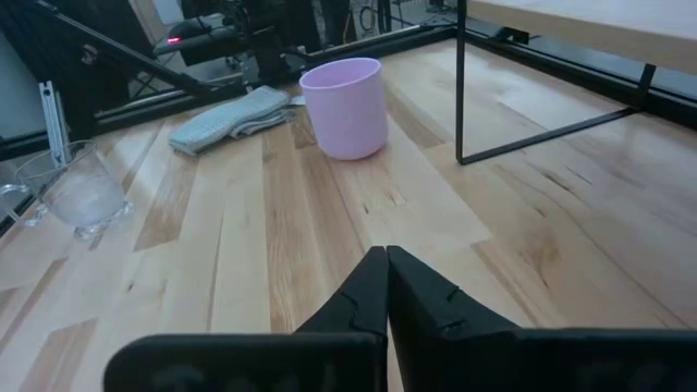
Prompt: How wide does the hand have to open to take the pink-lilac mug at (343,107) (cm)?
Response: 7.7 cm.

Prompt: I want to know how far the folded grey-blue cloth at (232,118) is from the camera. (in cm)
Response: 51.2 cm.

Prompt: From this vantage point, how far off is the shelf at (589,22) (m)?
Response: 0.147 m.

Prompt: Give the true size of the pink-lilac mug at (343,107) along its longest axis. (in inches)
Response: 4.5 in.

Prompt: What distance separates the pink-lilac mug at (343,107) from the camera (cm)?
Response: 34.3 cm.

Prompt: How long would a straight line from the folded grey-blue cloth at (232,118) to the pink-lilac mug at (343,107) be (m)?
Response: 0.237 m.

